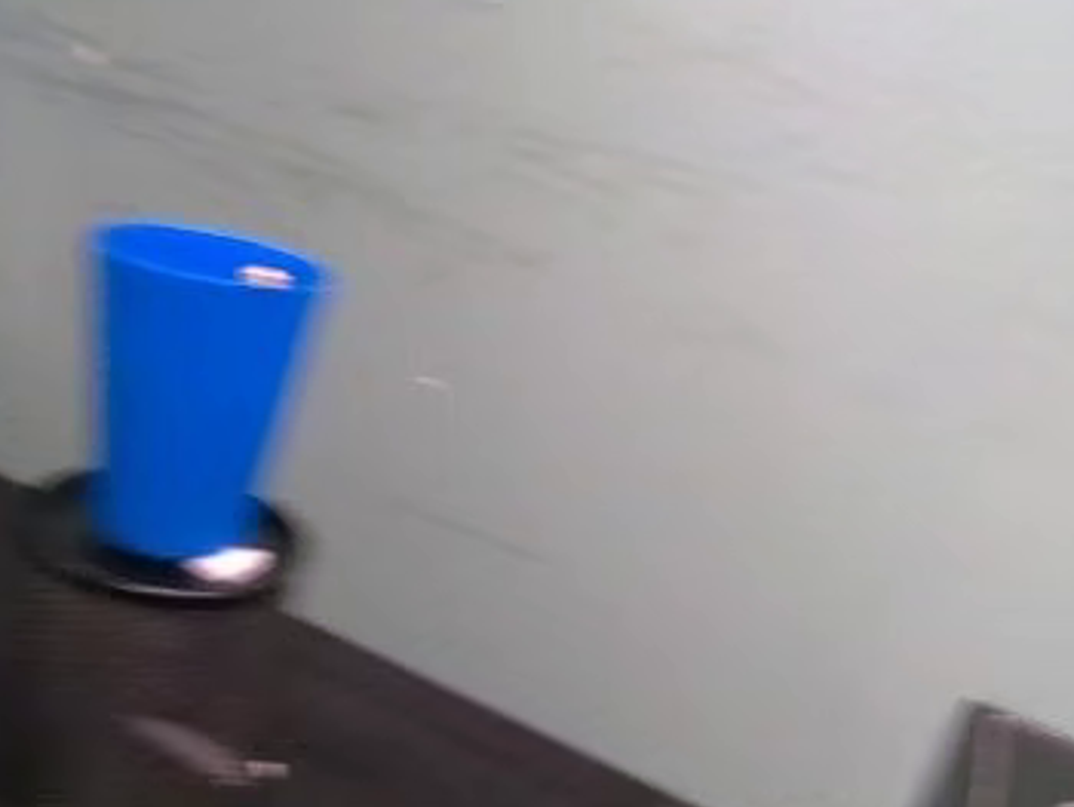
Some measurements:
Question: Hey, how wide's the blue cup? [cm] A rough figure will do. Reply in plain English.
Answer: Approximately 5 centimetres.

